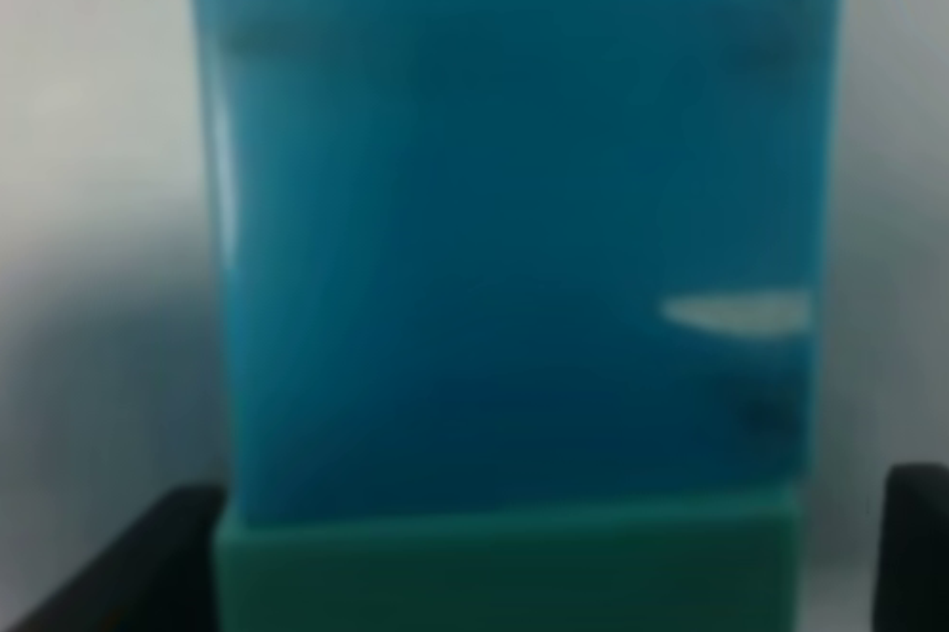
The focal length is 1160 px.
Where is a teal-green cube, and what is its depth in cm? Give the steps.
Location: (503, 602)
Edges: (220, 591), (795, 591)
Size in pixels = 795 - 220 = 575 px
Actual size: about 4.3 cm
Distance = focal length * actual size / size in pixels = 1160 * 4.3 / 575 = 8.7 cm
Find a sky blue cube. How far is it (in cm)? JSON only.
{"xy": [512, 210], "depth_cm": 8.0}
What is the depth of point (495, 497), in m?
0.086
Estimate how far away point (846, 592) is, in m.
0.128
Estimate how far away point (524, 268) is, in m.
0.081
